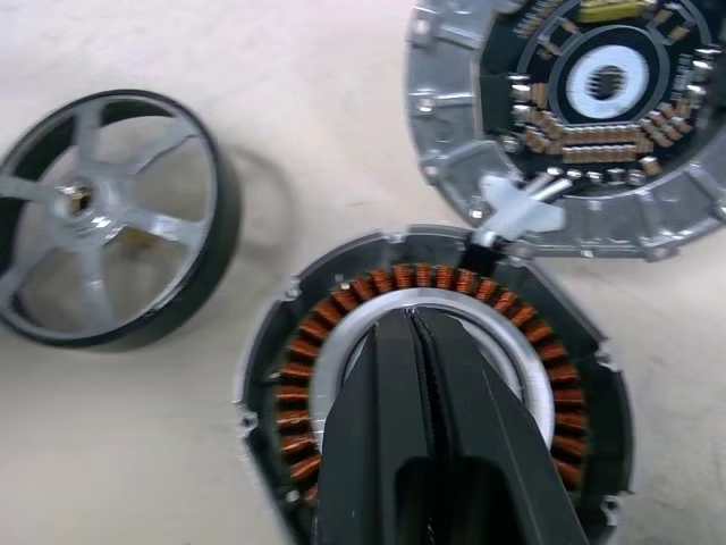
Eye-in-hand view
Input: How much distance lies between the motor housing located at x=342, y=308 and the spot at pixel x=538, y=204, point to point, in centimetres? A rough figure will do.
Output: 6
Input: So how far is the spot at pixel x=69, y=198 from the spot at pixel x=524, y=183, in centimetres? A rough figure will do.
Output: 13
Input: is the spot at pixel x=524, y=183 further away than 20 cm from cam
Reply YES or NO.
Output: NO
